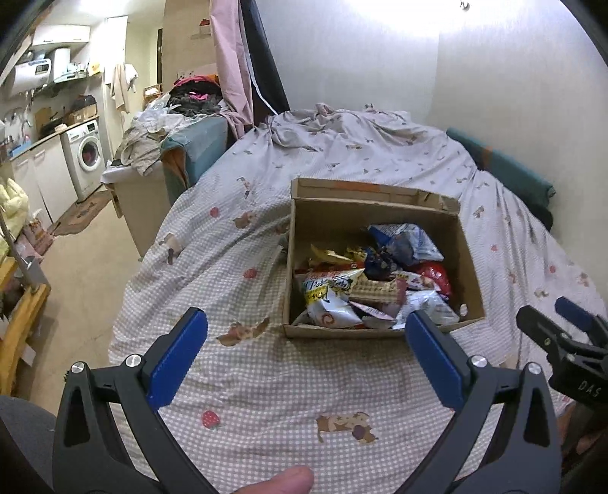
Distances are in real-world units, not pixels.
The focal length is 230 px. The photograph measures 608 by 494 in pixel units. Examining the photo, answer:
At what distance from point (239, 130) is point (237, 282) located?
789 millimetres

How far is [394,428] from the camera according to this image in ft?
0.667

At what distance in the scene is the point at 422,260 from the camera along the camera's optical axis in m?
0.325

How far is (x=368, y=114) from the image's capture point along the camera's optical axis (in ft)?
4.139

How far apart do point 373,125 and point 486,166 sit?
72.5 cm

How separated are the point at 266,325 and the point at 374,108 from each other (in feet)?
5.113

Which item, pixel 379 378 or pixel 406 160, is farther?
pixel 406 160

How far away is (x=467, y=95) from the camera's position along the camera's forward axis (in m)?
1.077

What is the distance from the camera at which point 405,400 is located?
232 mm

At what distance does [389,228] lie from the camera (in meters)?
0.350

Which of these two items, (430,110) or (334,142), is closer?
(334,142)

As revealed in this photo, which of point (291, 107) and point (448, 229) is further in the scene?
point (291, 107)

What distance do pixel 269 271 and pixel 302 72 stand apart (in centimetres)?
146.2

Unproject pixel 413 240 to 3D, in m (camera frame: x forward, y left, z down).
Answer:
(0.312, -0.156, -0.004)

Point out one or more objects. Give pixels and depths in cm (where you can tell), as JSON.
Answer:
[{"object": "washing machine", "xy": [86, 156]}, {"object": "blue-white bag", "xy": [409, 241], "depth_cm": 30.6}, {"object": "checked sheet", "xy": [274, 380], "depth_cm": 24.8}, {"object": "white-yellow bag", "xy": [329, 300], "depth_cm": 26.9}, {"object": "floor", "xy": [84, 247]}, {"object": "cluttered teal chair", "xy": [194, 144], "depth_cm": 46.2}]

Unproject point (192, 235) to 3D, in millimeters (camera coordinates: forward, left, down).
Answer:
(424, 223, -15)

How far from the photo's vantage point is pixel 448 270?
1.154 feet

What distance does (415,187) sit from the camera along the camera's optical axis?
27.73 inches
